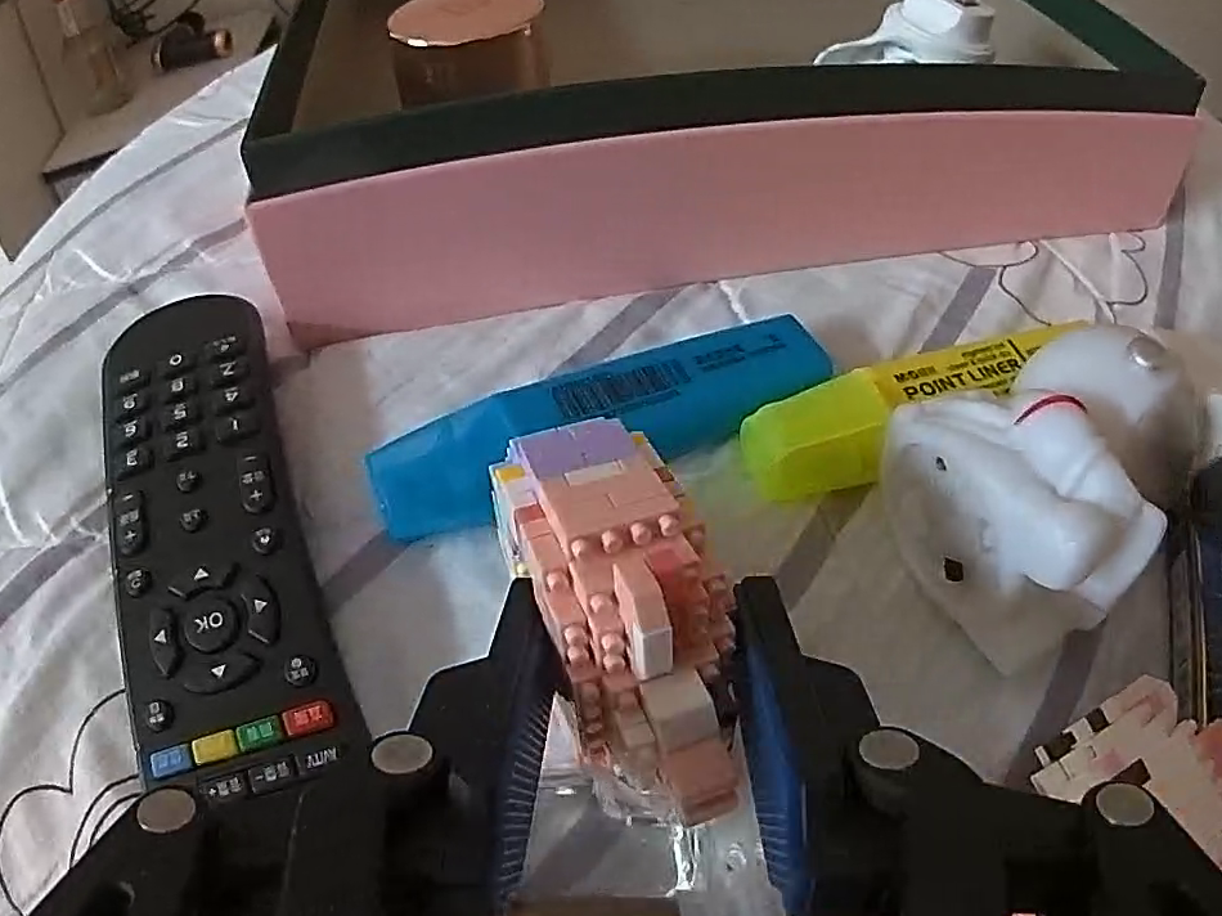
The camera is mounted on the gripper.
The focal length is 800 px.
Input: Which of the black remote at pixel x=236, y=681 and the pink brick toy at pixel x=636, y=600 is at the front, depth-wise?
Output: the pink brick toy
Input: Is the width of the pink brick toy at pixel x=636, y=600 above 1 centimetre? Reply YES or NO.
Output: YES
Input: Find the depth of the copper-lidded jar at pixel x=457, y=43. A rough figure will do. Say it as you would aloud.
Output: nineteen centimetres
